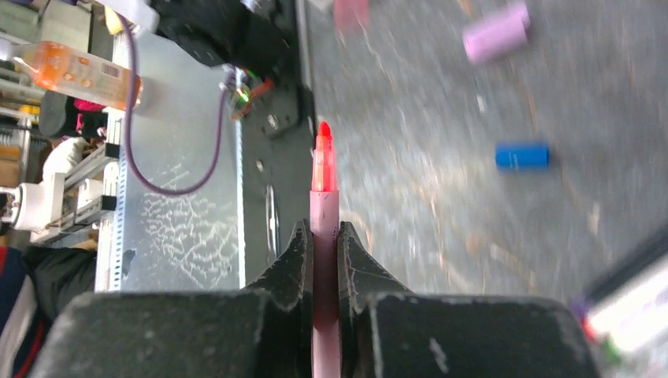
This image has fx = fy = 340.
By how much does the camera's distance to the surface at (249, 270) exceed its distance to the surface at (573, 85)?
about 16.7 cm

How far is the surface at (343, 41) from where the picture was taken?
about 35.3 cm

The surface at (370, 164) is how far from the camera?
about 31.1 cm

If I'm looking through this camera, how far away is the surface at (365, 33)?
about 33.5 cm

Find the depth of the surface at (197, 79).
about 52.3 cm

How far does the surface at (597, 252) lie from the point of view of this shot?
about 20.2 cm

